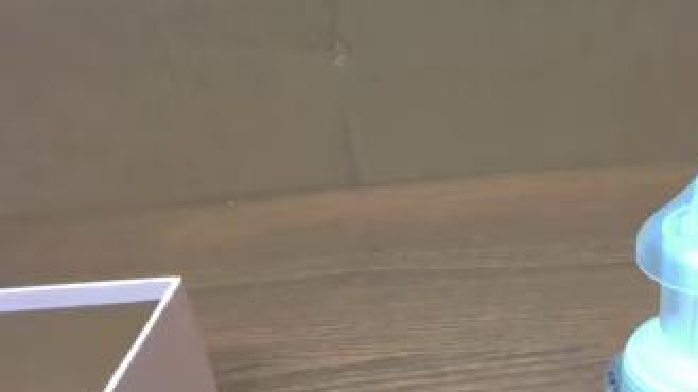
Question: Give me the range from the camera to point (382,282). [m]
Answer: 0.490m

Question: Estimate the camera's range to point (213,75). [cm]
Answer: 62.0cm

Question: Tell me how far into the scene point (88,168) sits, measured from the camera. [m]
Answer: 0.679m

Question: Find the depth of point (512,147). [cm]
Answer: 60.7cm

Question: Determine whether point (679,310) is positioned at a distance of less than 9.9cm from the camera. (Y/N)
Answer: N

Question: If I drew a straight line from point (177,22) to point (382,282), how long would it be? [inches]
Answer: 11.6in

